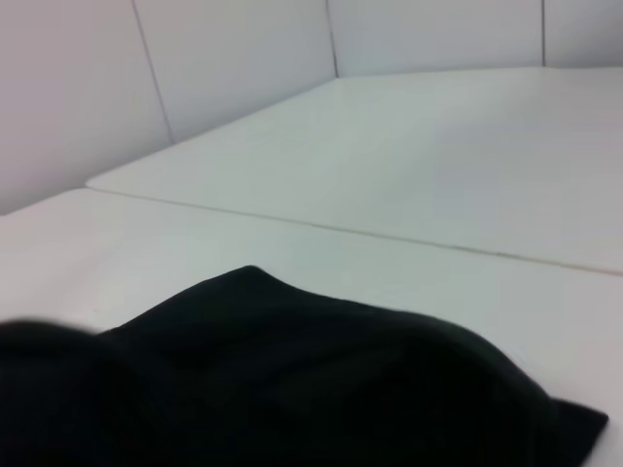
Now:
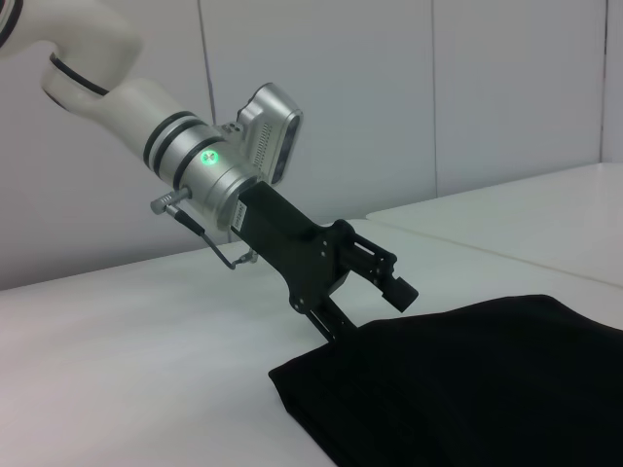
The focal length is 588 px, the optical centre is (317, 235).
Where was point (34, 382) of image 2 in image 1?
out of view
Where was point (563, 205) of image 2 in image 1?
[298, 135]
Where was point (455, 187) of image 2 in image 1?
[191, 129]
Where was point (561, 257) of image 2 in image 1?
[288, 202]
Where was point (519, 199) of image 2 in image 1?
[257, 134]
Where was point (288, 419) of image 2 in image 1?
out of view
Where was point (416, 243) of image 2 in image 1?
[136, 213]
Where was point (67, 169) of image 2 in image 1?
out of view
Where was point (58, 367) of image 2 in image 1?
out of view
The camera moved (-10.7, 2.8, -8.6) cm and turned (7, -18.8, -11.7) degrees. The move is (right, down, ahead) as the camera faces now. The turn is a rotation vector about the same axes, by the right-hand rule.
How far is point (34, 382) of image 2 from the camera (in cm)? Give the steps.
Same point in image 1: out of view, so can't triangulate
Depth by eye ≈ 46.1 cm
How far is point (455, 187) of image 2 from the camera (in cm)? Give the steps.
Same point in image 1: (191, 129)
Lens distortion: small
Corrected for the turn = (191, 129) rotated by (-7, 18.8, 11.7) degrees = (402, 200)
Disparity in x = 402 − 455 = -53 px
Pixels from centre = 402 − 317 = 85 px
Depth = (focal length × move right − pixels from centre × move ahead) ÷ disparity = (588 × (-10.7) − 85 × (-8.6)) ÷ (-53) = (-6291.6 − (-731)) ÷ (-53) = -5560.6 ÷ (-53) = 104.9 cm
